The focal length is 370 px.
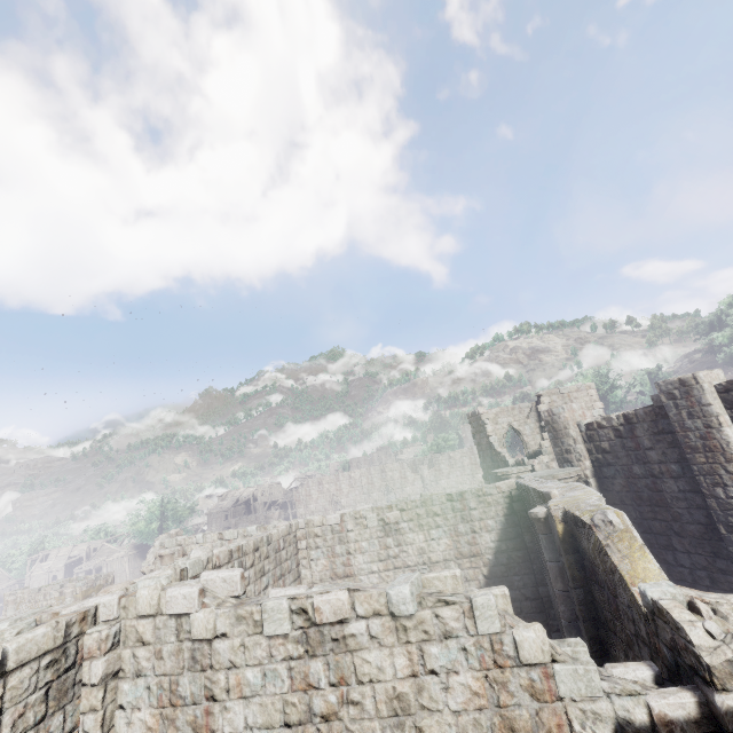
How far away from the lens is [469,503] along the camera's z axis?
14.3 m

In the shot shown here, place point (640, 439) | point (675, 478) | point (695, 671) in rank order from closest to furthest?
point (695, 671)
point (675, 478)
point (640, 439)

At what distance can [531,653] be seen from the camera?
4938 millimetres

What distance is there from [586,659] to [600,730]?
73 cm

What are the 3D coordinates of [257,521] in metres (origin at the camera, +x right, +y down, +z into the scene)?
(-16.79, 23.82, 56.25)

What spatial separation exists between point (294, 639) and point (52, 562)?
88.7m

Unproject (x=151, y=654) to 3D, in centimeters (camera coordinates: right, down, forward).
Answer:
(-350, 469, 596)

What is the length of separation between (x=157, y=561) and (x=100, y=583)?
17.5 metres

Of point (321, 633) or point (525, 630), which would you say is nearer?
point (525, 630)

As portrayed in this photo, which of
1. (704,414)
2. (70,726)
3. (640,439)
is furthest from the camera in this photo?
(640,439)

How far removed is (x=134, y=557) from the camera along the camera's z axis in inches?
2569

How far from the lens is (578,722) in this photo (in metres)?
4.70

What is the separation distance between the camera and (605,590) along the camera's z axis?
7793mm

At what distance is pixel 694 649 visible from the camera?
4512 mm

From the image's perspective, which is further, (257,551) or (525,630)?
(257,551)

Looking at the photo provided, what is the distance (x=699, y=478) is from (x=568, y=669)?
9806 mm

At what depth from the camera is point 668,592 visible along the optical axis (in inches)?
210

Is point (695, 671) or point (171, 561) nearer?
point (695, 671)

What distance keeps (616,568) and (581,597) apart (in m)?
2.29

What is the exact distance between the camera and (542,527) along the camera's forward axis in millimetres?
9539

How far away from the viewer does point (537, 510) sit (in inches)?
378

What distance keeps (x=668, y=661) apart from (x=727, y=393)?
9.02 metres

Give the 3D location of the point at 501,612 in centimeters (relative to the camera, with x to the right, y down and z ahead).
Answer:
(199, 364, 543)
